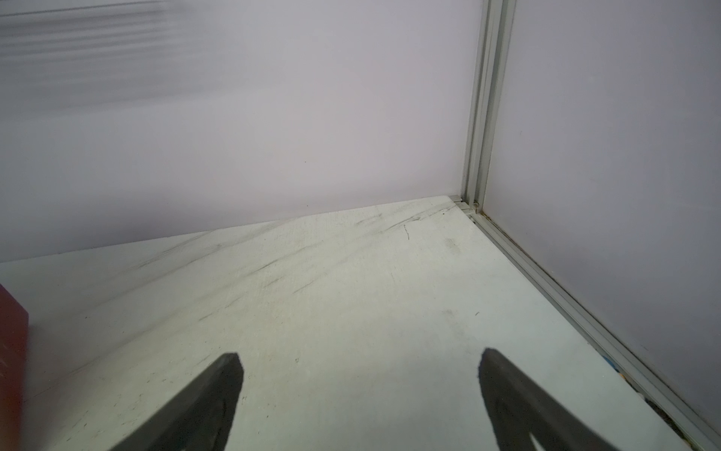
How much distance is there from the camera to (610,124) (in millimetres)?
244

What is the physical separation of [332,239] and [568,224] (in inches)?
11.95

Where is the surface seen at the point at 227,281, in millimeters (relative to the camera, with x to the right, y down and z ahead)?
(-167, 74, 328)

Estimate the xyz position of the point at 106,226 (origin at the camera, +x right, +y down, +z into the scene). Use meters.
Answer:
(-0.434, 0.010, 0.438)

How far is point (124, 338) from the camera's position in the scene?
0.268m

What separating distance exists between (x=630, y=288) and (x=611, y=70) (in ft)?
0.642

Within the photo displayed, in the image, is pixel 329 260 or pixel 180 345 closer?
pixel 180 345

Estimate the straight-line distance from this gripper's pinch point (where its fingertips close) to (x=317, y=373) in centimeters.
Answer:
15.1

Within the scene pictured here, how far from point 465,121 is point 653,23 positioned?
0.241 meters

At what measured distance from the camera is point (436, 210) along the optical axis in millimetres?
425

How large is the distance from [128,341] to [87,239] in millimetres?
307

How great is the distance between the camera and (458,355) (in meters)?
0.223

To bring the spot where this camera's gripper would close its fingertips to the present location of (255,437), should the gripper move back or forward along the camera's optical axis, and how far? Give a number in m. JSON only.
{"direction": "forward", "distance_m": 0.092}

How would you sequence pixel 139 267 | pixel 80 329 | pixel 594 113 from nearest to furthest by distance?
pixel 594 113 → pixel 80 329 → pixel 139 267

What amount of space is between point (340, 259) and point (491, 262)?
192 mm

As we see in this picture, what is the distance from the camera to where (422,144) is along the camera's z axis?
448 mm

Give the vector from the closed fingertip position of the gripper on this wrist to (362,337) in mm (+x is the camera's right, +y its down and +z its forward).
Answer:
(6, 56, 151)

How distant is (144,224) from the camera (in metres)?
0.445

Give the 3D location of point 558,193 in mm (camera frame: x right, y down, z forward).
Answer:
(250, -31, 311)

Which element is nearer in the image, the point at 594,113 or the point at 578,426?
the point at 578,426

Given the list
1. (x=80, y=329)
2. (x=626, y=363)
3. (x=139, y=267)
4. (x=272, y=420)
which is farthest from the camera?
(x=139, y=267)

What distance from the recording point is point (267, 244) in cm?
38.8

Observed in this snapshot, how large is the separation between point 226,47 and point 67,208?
0.368 m

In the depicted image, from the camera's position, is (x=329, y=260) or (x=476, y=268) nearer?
(x=476, y=268)

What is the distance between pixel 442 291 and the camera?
28.5 centimetres

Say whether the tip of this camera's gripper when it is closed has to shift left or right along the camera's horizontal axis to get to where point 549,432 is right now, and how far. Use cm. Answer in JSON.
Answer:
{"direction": "right", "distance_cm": 4.7}

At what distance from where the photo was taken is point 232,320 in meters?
0.276
